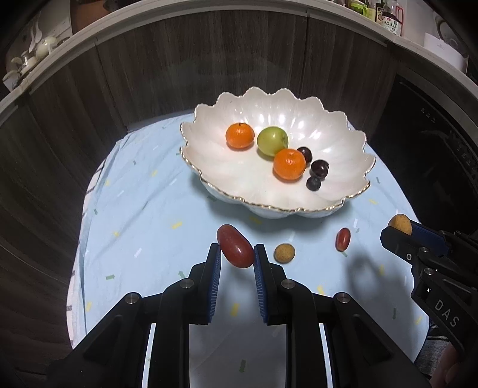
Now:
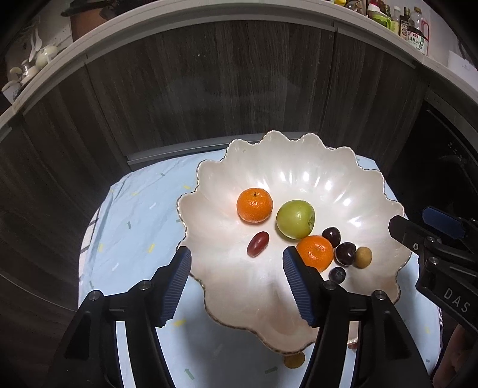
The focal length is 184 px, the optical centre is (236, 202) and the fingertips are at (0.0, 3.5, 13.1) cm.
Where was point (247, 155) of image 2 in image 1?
[233, 104]
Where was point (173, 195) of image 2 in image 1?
[173, 139]
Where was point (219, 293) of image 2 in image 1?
[215, 186]
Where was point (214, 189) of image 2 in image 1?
[208, 126]
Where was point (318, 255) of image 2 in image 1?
[291, 159]
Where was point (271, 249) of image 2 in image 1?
[253, 164]
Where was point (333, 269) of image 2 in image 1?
[308, 178]
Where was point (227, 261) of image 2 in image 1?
[219, 171]
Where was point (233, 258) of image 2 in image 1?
[224, 170]
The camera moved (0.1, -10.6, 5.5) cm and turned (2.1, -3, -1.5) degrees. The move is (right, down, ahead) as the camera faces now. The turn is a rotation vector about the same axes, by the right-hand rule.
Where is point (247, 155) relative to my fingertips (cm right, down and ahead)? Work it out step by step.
In image 1: (233, 104)
Lens distortion: too large to triangulate
Depth ≈ 26.8 cm
Right of the camera ≈ 1.6 cm
Down from the camera ≈ -7.0 cm
From the fingertips = (right, down, depth) - fingertips = (1.6, -7.0, 26.8) - (0.0, 3.5, 13.1) = (1.6, -10.5, 13.7) cm
Between the fingers? no
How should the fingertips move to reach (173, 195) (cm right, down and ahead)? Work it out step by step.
In image 1: (173, 139)
Lens distortion: too large to triangulate
Depth ≈ 29.4 cm
Right of the camera ≈ -10.5 cm
Down from the camera ≈ -1.2 cm
From the fingertips = (right, down, depth) - fingertips = (-10.5, -1.2, 29.4) - (0.0, 3.5, 13.1) = (-10.5, -4.7, 16.3) cm
Between the fingers? no
